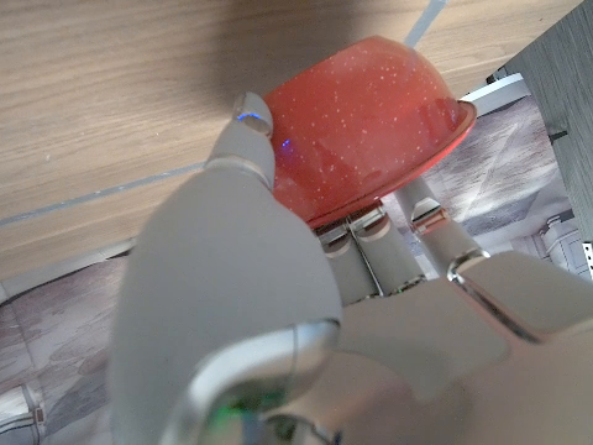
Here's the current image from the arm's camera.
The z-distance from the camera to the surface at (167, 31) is 16.0 centimeters.
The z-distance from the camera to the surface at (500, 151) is 64.0 centimeters.
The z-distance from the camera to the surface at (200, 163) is 34.5 centimeters.
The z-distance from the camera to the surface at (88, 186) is 30.1 centimeters.
